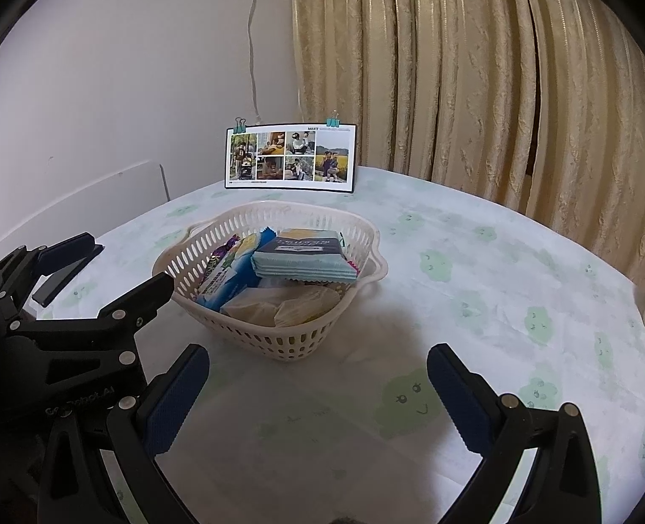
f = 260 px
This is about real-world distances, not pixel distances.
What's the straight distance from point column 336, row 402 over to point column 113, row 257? ~39.9 cm
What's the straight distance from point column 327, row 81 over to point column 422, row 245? ~103.4 cm
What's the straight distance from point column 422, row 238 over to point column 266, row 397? ~29.8 cm
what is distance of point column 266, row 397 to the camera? ~16.7 cm
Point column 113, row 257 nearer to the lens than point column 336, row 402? No
